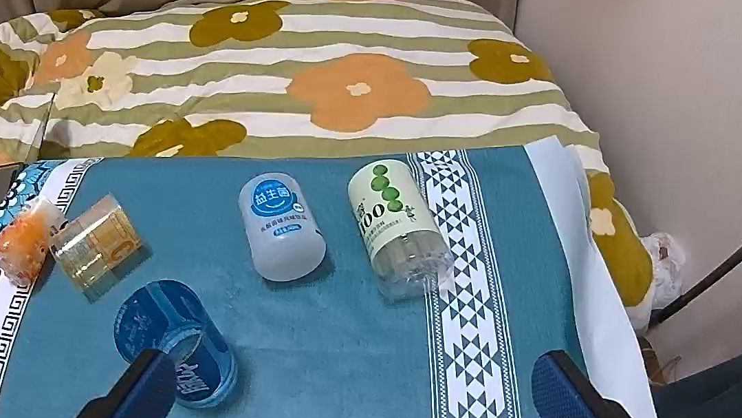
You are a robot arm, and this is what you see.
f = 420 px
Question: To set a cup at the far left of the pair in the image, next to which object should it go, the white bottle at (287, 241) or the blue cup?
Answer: The blue cup

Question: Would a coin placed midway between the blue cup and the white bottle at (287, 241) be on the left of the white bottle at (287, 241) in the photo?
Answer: Yes

